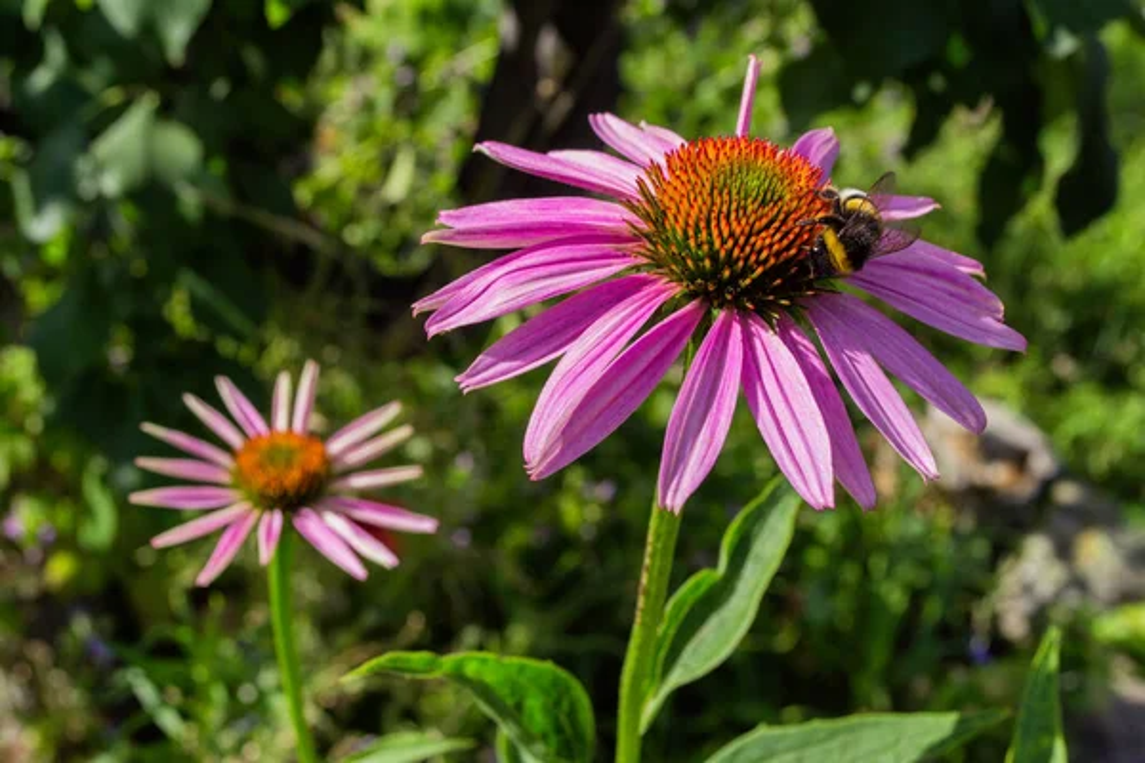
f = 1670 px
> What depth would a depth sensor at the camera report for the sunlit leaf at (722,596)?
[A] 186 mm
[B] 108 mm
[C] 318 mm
[C]
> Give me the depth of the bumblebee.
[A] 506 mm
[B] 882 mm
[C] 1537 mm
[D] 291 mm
[D]
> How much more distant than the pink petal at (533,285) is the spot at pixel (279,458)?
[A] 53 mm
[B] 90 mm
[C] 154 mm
[A]
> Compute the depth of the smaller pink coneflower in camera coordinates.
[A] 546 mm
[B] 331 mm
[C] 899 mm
[B]
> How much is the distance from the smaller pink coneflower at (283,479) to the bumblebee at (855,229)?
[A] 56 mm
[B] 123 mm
[B]
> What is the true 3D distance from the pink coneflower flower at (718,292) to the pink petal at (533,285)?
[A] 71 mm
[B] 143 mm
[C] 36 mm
[C]
